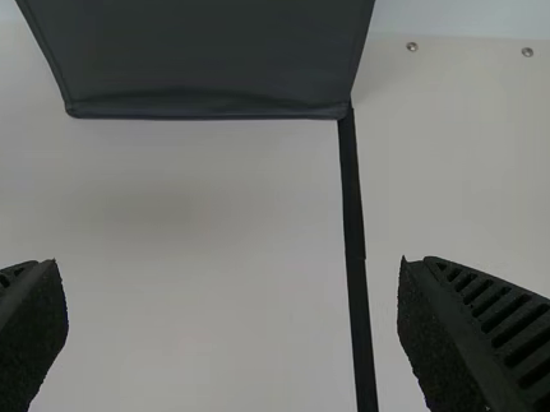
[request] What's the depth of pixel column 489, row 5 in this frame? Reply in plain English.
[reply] The z-distance from the camera to pixel column 489, row 5 is 58.4cm.
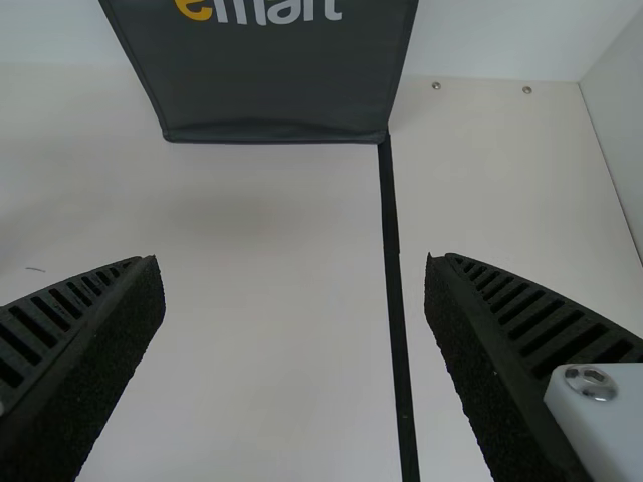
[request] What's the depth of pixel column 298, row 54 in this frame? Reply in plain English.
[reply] The z-distance from the camera to pixel column 298, row 54 is 39.8cm.
